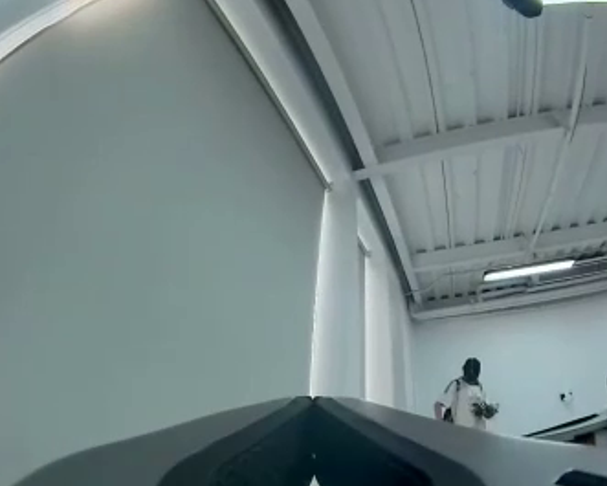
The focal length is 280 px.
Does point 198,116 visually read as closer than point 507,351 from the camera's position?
Yes

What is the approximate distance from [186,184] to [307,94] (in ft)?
3.213

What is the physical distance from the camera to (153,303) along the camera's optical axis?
2.056 ft

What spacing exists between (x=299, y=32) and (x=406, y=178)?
1.478 meters

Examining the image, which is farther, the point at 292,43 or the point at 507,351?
the point at 507,351

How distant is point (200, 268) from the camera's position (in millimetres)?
799

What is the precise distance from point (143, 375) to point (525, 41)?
2405mm

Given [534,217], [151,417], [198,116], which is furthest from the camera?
[534,217]

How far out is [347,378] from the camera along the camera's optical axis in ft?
4.157

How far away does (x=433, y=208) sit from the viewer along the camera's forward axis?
2606mm

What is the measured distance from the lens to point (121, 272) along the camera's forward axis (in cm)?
57.1

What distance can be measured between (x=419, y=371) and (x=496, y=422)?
1410mm

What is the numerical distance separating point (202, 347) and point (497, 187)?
2.732m

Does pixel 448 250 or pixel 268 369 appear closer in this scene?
pixel 268 369

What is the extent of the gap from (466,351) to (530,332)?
1068 mm

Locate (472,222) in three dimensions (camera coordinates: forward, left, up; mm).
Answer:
(2712, -1836, 241)

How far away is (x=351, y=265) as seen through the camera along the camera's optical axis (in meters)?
1.716

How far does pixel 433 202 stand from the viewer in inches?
100.05

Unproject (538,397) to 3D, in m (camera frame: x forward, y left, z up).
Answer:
(2.865, -3.396, -2.213)

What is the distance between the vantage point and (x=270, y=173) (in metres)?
1.304

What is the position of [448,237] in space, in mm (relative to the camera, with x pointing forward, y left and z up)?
(2980, -1688, 79)

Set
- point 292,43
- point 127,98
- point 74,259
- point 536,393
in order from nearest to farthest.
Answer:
point 74,259 < point 127,98 < point 292,43 < point 536,393

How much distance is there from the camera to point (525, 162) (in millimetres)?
1950
